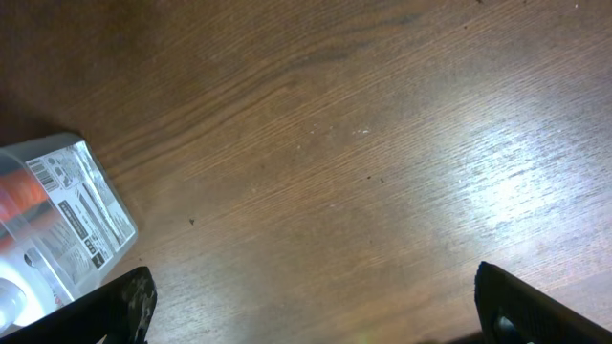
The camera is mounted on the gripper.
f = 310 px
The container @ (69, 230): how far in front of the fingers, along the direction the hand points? 0.10 meters
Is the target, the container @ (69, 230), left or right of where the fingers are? Left
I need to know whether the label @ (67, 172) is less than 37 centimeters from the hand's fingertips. Yes
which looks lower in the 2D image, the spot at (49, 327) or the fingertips The spot at (49, 327)
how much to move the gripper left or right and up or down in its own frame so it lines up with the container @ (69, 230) Left 0.16 meters; down 0.05 meters
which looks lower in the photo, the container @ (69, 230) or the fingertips The fingertips
